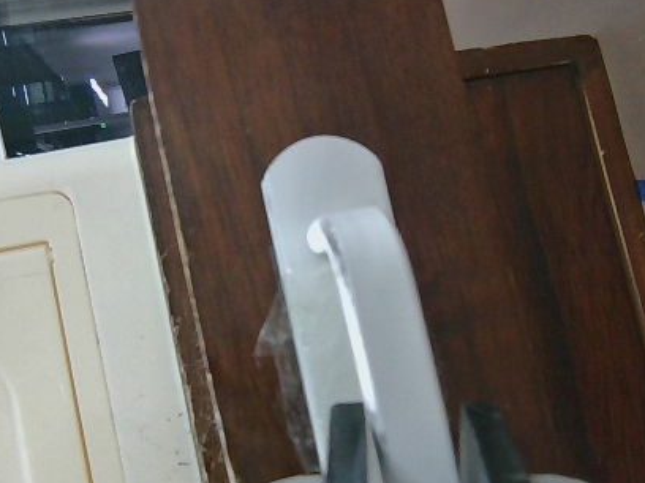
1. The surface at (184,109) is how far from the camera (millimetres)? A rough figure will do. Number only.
183
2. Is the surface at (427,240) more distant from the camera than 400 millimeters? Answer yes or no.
No
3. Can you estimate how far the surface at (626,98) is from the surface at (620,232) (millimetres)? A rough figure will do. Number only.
58
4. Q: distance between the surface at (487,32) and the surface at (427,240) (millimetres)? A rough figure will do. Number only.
279
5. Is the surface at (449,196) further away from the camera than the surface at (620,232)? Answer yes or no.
No
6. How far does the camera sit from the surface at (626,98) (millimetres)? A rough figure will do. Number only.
313
